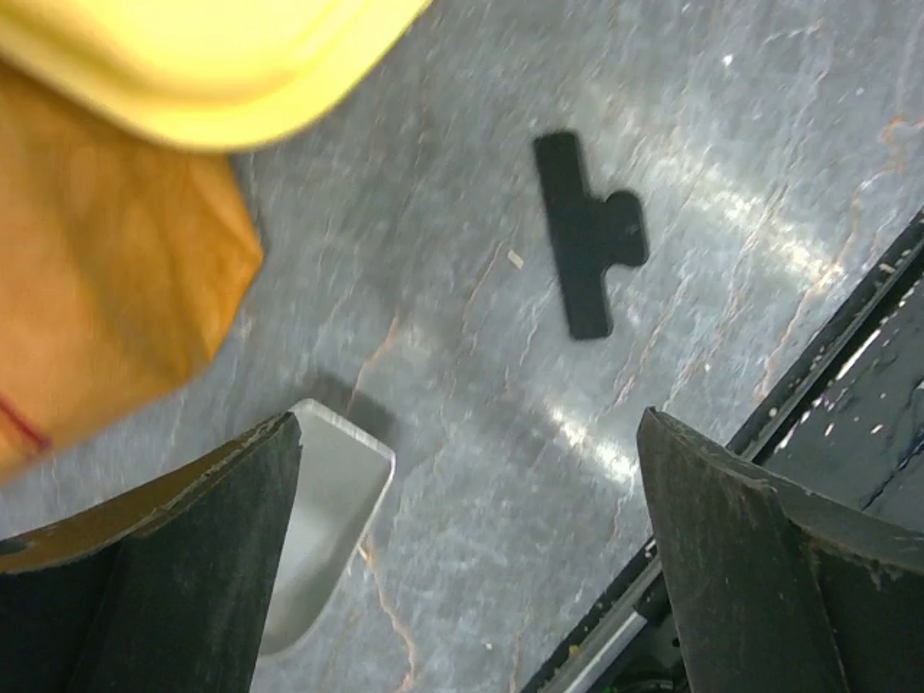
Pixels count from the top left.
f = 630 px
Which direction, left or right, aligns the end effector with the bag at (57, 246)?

Left.

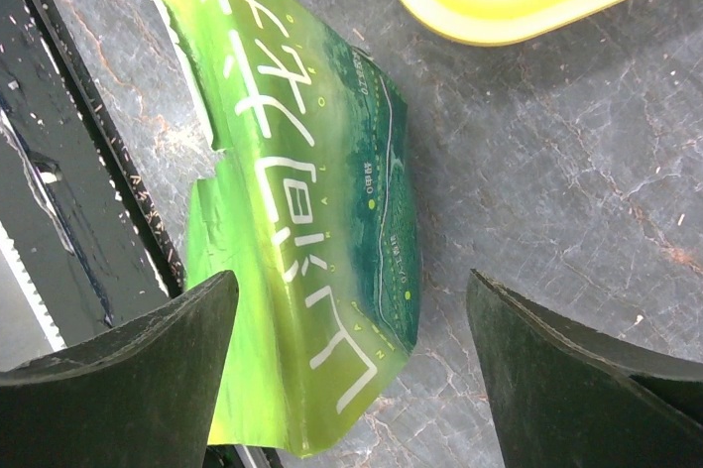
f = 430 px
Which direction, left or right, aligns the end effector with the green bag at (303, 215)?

Left.

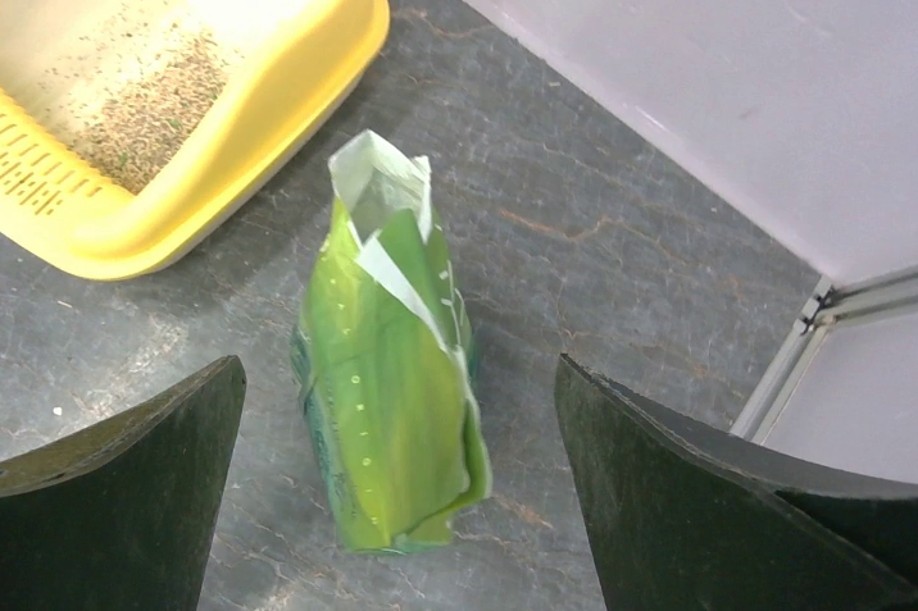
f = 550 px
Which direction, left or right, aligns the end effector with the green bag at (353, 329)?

Left.

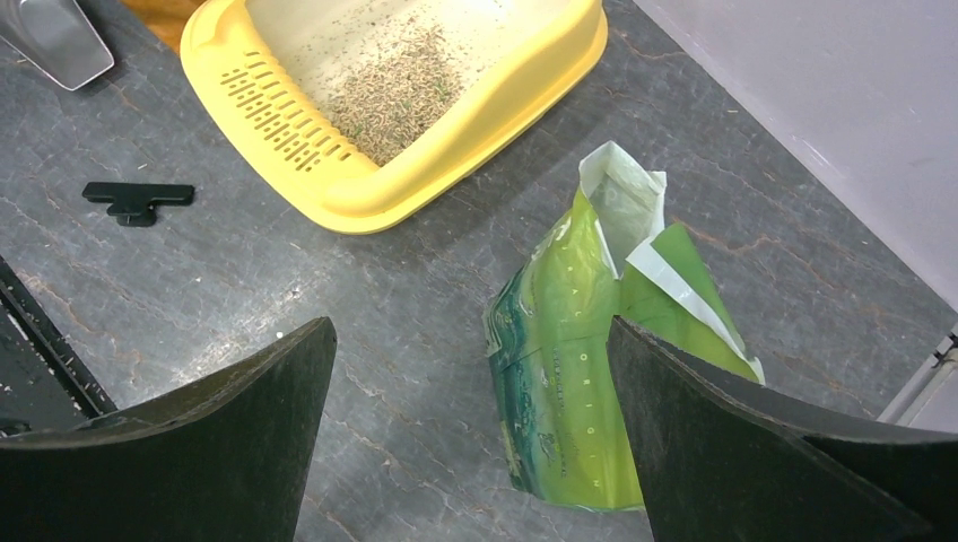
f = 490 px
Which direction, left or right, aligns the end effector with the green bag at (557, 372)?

Right.

